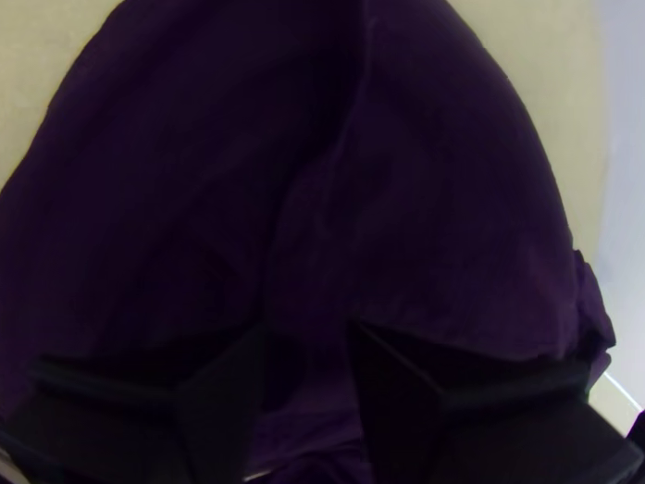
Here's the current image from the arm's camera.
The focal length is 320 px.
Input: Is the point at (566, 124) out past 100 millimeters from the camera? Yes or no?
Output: Yes
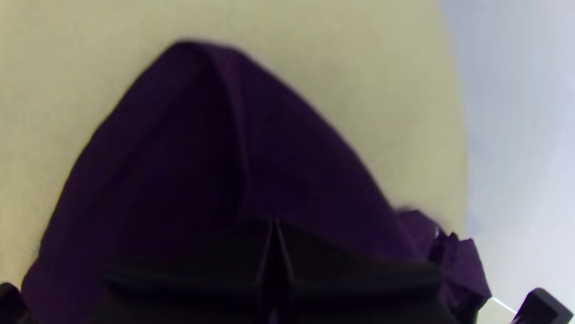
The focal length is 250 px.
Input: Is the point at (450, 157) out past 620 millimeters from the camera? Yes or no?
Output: No
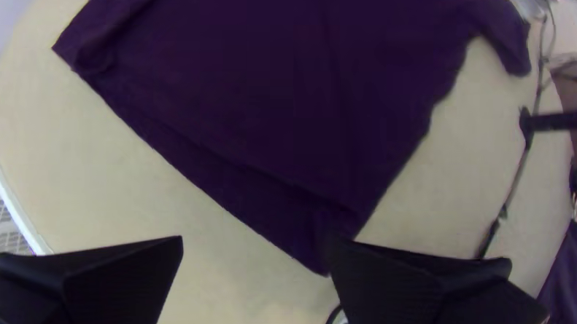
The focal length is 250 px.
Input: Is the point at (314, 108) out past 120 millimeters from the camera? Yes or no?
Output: Yes
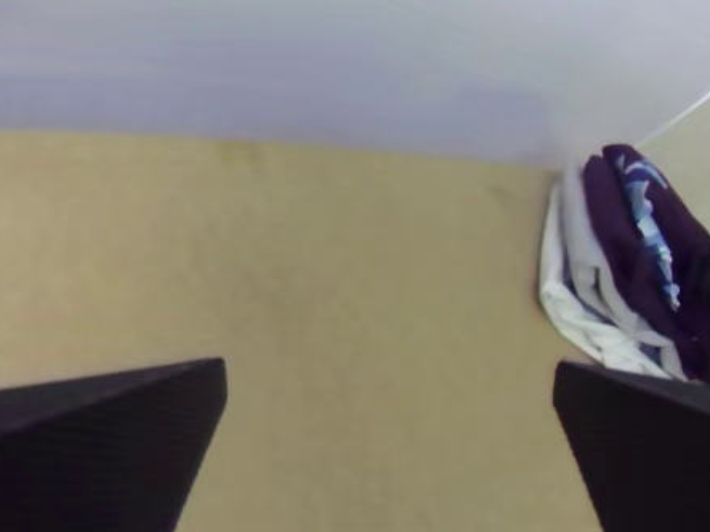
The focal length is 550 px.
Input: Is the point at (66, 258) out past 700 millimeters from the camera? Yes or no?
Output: No
